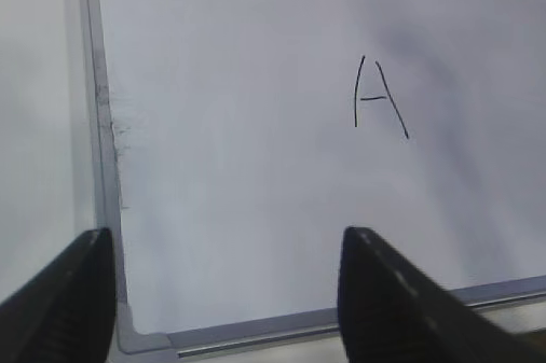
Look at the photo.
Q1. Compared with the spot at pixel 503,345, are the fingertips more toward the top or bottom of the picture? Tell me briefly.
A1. The fingertips are nearer the top of the picture than the spot at pixel 503,345.

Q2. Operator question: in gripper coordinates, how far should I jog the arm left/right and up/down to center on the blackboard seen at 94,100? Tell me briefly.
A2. Move 10.9 cm left and 6.8 cm down.

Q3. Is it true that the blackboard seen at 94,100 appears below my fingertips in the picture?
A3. No.

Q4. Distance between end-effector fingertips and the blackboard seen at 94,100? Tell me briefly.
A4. 35.0 cm.

